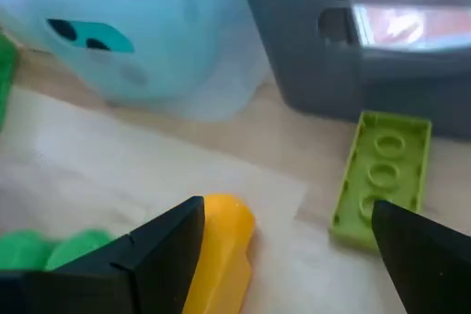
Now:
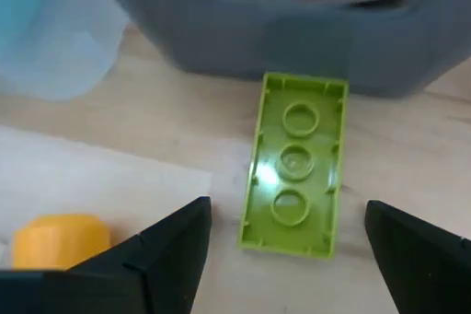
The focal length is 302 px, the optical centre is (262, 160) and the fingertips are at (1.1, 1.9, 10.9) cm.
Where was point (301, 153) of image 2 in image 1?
[389, 173]
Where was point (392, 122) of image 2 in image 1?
out of view
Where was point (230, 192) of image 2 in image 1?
[324, 197]
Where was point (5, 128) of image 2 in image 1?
[167, 136]
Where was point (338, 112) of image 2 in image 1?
[422, 144]
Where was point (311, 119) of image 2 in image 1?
[398, 147]
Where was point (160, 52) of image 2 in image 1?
[280, 93]
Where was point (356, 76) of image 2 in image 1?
[442, 119]
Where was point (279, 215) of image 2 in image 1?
[365, 211]
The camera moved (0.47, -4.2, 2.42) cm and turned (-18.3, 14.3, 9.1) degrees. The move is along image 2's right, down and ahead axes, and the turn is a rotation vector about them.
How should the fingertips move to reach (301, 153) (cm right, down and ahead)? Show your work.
Match in image 1: (389, 173)
Lens distortion: small
With the camera's turn undone = (389, 173) rotated by (18.3, -14.3, -9.1) degrees = (303, 63)
Disparity in y = 63 - 153 = -90 px
Pixels from centre = 63 - 160 = -97 px
Depth = (focal length × move down - pixels from centre × move ahead) / disparity = (302 × (-4.2) - (-97) × 2.42) / (-90) = (-1268.4 - (-234.74)) / (-90) = -1033.66 / (-90) = 11.5 cm
Right of the camera = (x - centre x) × depth / focal length = (301 - 262) × 11.5 / 302 = 1.5 cm
Down from the camera = (y - centre y) × depth / focal length = (153 - 160) × 11.5 / 302 = -0.3 cm
From the fingertips = (right, down, depth) - fingertips = (1.5, -0.3, 11.5) - (1.1, 1.9, 10.9) = (0.4, -2.2, 0.6) cm
Is that point where the fingertips would close? maybe
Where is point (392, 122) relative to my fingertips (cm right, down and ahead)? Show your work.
Match in image 1: out of view, so can't triangulate
Depth ≈ 12.2 cm
Right of the camera = (x - centre x) × depth / focal length = (392 - 262) × 12.2 / 302 = 5.3 cm
Down from the camera = (y - centre y) × depth / focal length = (122 - 160) × 12.2 / 302 = -1.5 cm
From the fingertips = (right, down, depth) - fingertips = (5.3, -1.5, 12.2) - (1.1, 1.9, 10.9) = (4.2, -3.4, 1.3) cm
Is that point where the fingertips would close? no
